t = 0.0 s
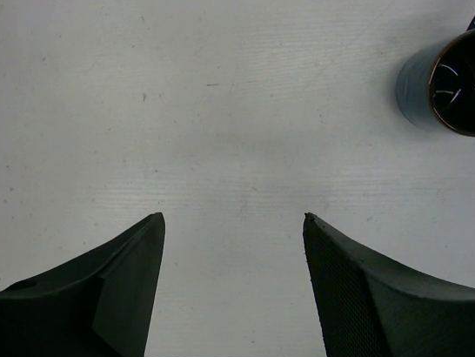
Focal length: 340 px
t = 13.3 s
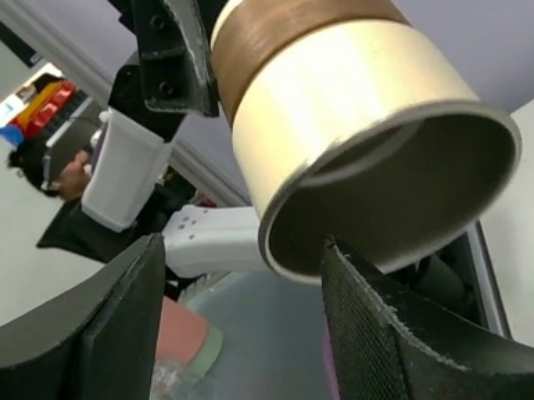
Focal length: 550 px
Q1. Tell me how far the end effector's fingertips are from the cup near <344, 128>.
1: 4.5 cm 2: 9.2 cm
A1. 1

